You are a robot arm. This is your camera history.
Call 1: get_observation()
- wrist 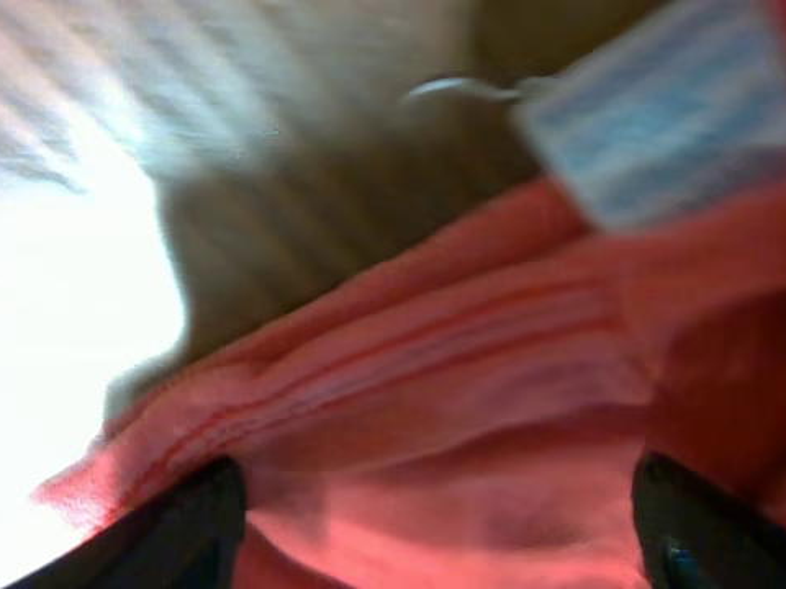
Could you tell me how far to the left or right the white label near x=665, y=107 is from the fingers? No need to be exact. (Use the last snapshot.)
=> right 3 cm
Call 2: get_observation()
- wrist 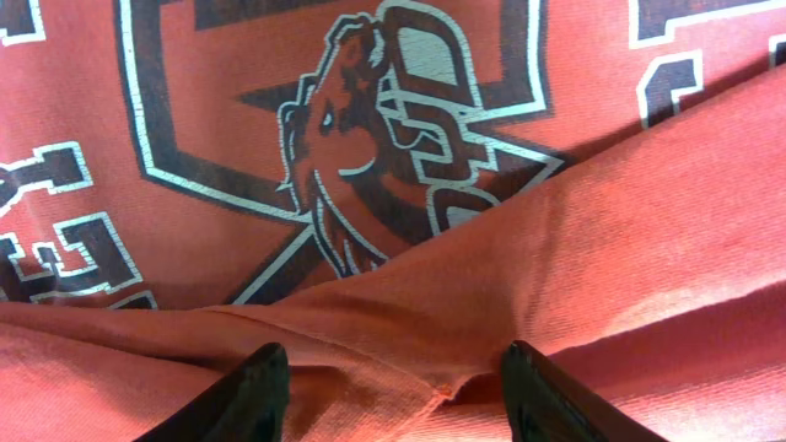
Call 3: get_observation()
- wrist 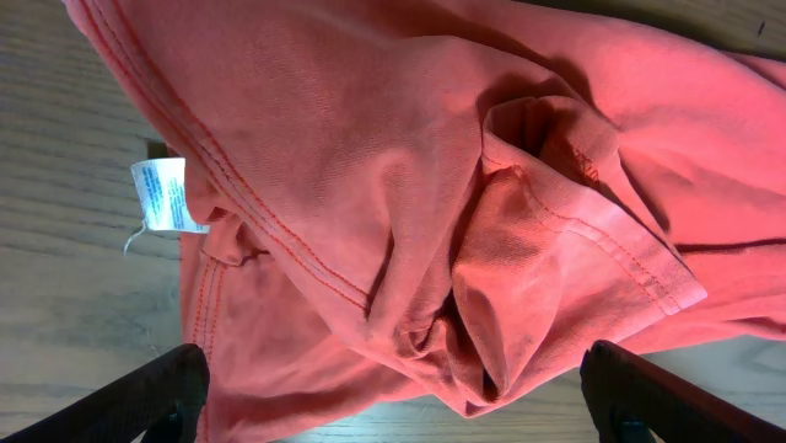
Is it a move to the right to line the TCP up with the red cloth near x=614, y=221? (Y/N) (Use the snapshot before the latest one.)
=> Y
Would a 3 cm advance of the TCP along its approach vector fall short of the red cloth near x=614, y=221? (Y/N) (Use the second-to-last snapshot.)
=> N
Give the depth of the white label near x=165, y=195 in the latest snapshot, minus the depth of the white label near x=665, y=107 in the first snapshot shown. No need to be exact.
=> 7 cm
